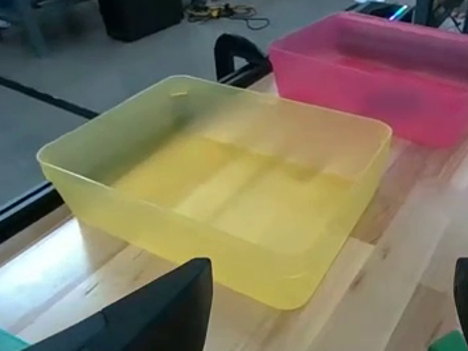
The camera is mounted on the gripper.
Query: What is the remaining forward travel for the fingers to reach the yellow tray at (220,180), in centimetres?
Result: 31.4 centimetres.
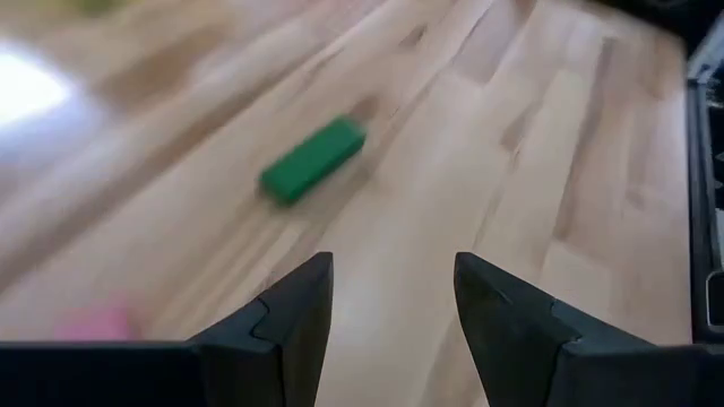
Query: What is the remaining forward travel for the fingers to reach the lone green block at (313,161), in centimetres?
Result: 12.3 centimetres.
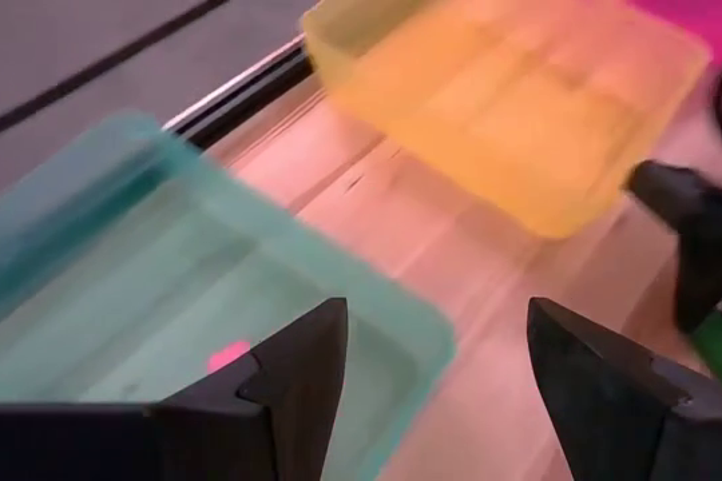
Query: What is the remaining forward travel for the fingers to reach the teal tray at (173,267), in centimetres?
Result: 17.7 centimetres.
